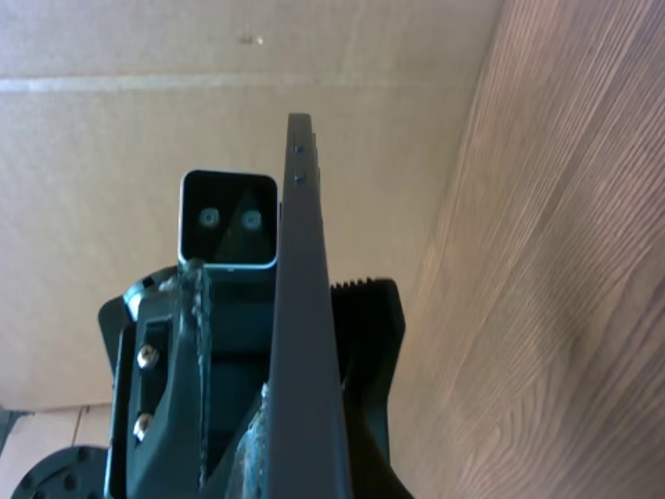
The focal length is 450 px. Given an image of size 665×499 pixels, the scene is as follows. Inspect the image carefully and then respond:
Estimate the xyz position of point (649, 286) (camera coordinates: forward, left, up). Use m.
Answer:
(0.286, -0.199, -0.023)

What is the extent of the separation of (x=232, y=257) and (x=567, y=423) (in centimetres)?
33.4

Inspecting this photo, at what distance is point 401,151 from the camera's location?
0.530 m

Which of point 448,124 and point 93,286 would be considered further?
point 93,286

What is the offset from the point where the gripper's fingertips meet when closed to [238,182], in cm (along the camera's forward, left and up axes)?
(10.4, 3.9, 6.4)

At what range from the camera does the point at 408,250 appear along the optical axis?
66.1 centimetres

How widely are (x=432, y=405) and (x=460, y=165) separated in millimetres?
376

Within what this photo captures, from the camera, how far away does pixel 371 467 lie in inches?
2.48

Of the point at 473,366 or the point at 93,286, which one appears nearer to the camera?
the point at 473,366

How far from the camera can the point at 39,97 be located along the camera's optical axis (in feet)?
1.374

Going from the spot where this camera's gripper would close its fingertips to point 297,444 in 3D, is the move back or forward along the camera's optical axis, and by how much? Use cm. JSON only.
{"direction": "back", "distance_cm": 3.5}

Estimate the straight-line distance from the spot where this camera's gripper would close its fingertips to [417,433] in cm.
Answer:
76.3

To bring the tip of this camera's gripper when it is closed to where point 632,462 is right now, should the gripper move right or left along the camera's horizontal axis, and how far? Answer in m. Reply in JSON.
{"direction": "right", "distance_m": 0.210}

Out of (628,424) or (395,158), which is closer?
(628,424)

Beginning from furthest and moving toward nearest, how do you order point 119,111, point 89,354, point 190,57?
point 89,354
point 119,111
point 190,57

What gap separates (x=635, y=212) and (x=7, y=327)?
0.795 metres

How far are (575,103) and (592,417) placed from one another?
0.238 metres

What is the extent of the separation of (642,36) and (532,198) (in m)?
0.149

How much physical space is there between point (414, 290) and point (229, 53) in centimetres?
45.8

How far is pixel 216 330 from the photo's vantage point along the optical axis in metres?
0.170

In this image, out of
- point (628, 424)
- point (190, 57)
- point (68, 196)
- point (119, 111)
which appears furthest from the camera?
point (68, 196)

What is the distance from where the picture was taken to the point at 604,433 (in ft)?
1.104

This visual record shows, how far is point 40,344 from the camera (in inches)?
27.78

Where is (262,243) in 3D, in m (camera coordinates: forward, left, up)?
(0.200, 0.031, 0.003)

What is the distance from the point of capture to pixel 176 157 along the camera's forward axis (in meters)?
0.489

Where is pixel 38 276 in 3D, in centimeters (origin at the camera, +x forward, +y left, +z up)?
(59.5, 40.0, -3.7)

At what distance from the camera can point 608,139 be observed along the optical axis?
0.307 meters
